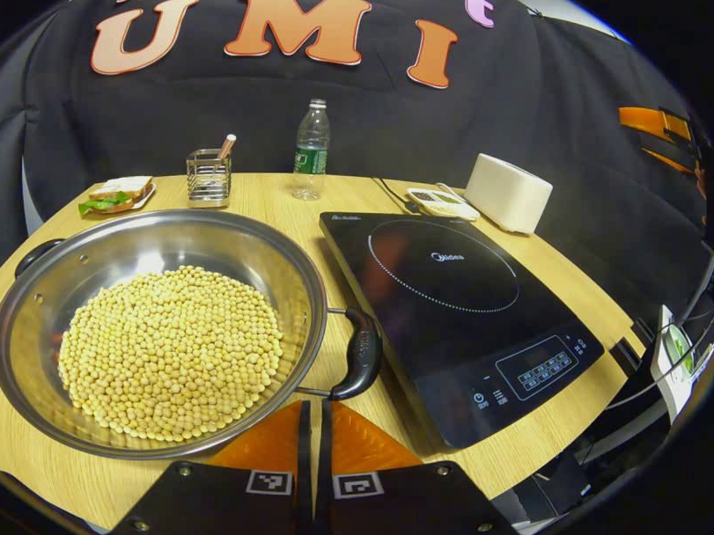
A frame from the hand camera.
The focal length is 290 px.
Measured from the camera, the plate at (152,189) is 459 millimetres away.
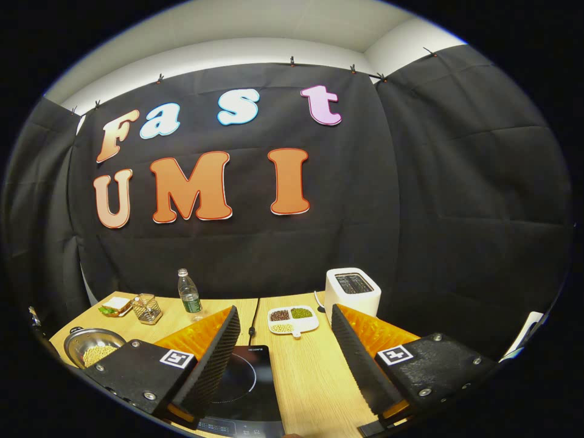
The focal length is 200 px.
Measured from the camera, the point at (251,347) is 375 millimetres away.
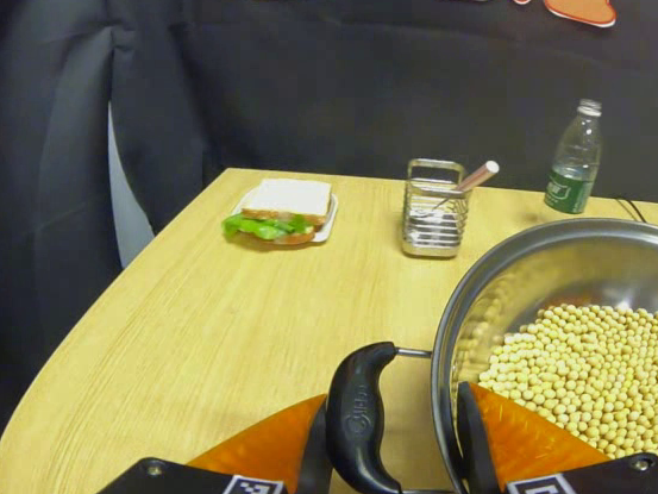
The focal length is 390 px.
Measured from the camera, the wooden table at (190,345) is 330 millimetres away.
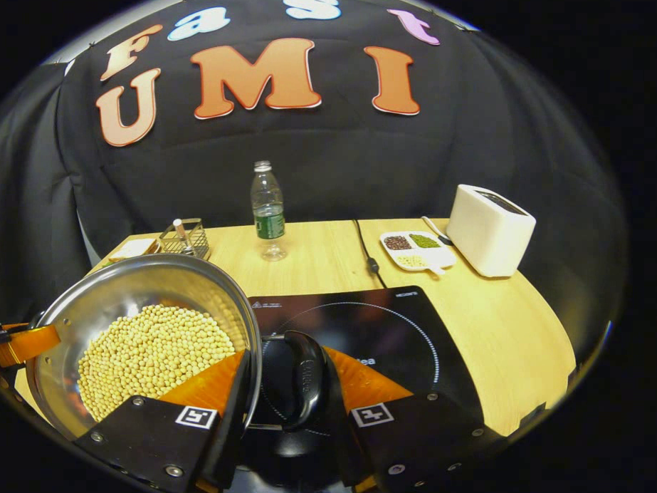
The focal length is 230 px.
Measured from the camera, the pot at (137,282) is 207 millimetres away.
